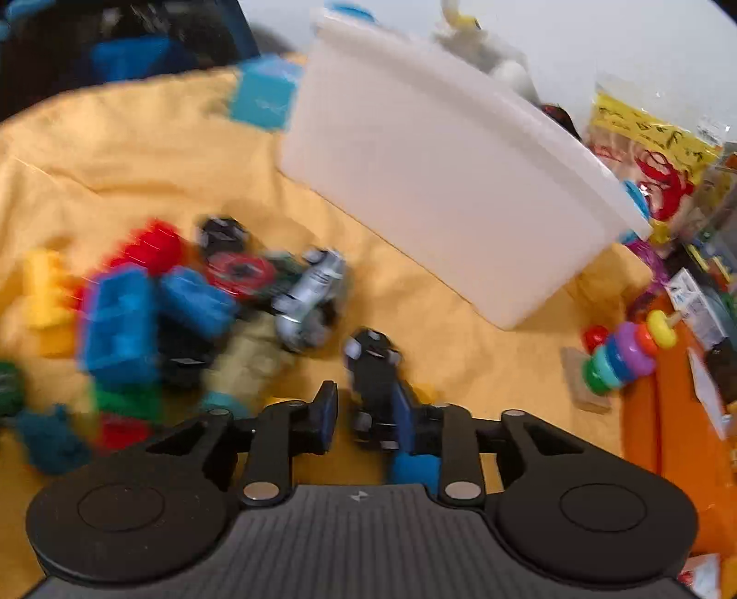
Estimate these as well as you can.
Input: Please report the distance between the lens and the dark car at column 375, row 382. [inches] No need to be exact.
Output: 6 in from the camera.
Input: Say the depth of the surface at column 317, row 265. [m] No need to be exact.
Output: 0.18 m from the camera.
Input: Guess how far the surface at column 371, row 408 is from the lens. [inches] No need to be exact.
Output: Approximately 6 in.
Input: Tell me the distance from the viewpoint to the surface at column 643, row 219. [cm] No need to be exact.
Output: Looks like 15 cm.
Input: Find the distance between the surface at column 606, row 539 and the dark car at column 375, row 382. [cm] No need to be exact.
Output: Roughly 12 cm in a straight line.
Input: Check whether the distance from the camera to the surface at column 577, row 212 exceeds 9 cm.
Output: Yes
